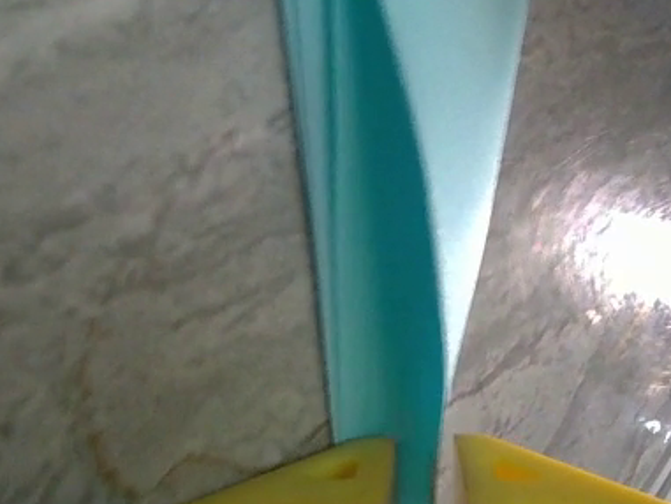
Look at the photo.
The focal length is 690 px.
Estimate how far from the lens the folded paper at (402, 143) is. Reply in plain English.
The camera sees the folded paper at (402, 143) at a depth of 7.6 cm.

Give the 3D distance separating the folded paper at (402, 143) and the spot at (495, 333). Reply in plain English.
The distance separating the folded paper at (402, 143) and the spot at (495, 333) is roughly 4.6 cm.

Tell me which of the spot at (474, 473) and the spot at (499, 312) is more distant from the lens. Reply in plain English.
Of the spot at (474, 473) and the spot at (499, 312), the one sitting further away is the spot at (499, 312).

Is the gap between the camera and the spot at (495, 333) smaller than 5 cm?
No

